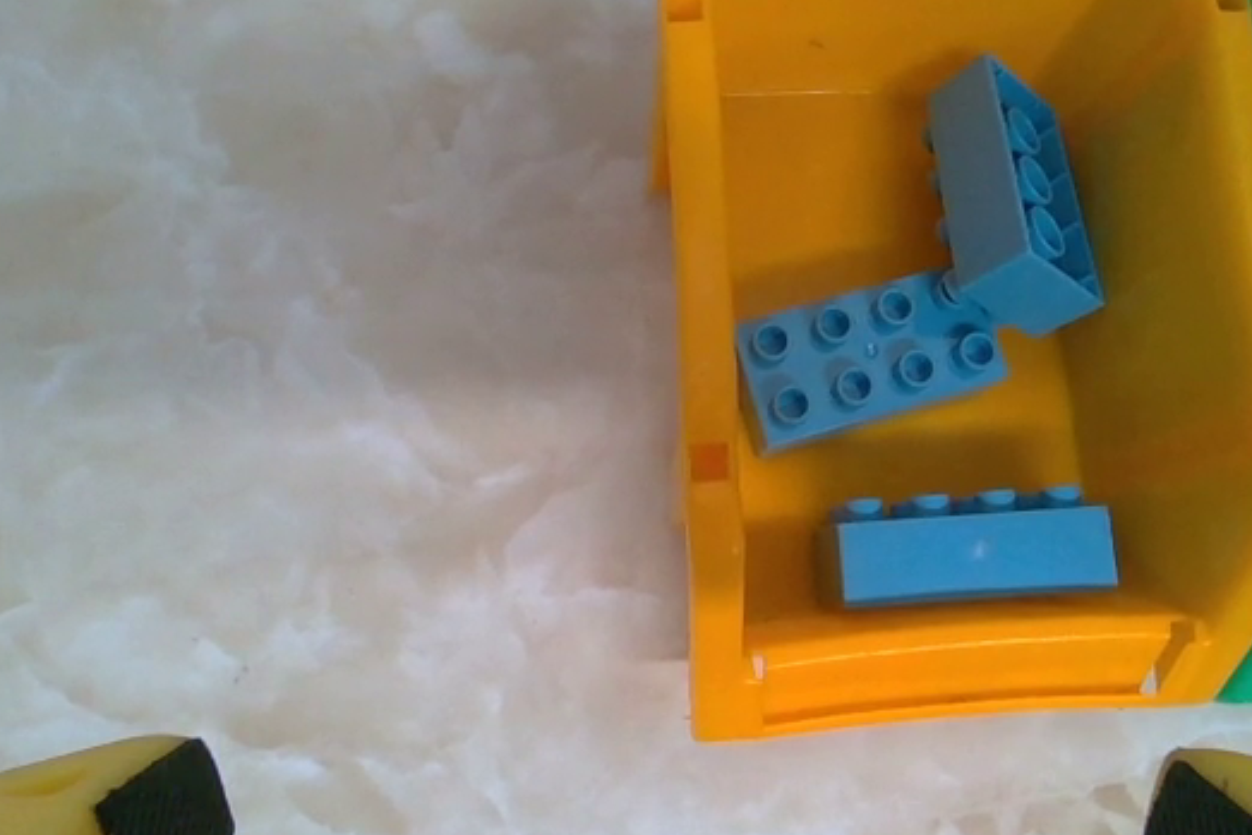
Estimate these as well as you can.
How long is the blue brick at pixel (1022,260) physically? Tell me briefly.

Along its longest axis, the blue brick at pixel (1022,260) measures 7.0 cm.

